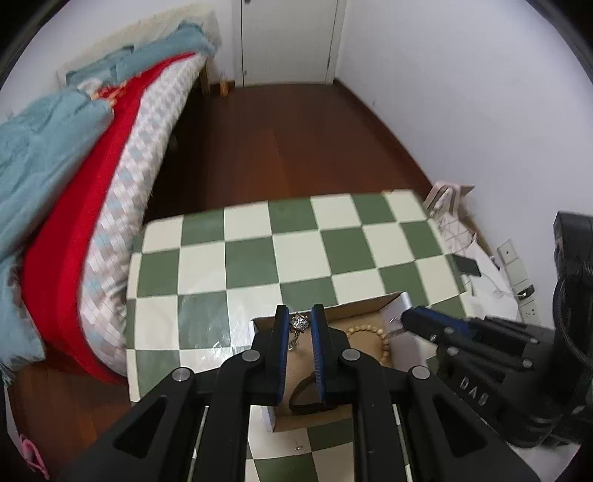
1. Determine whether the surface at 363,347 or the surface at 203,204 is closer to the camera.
The surface at 363,347
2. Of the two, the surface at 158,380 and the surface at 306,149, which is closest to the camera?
The surface at 158,380
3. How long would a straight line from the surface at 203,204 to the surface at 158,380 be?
835 mm
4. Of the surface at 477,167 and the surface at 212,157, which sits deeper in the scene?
The surface at 212,157
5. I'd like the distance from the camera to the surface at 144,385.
221 mm
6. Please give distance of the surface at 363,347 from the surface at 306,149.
1138 mm
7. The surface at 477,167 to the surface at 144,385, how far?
1213 mm
